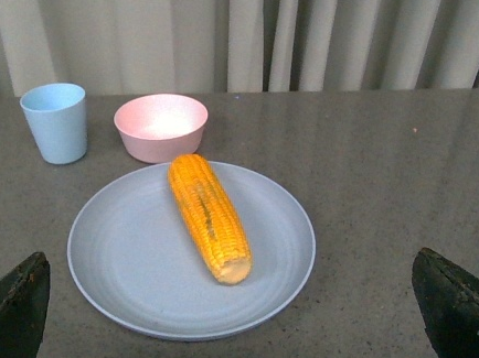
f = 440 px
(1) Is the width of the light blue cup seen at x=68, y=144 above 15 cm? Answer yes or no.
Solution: no
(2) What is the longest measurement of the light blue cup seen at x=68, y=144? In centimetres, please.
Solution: around 10.1 cm
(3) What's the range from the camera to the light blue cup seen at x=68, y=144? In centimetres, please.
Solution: Estimated at 53.1 cm.
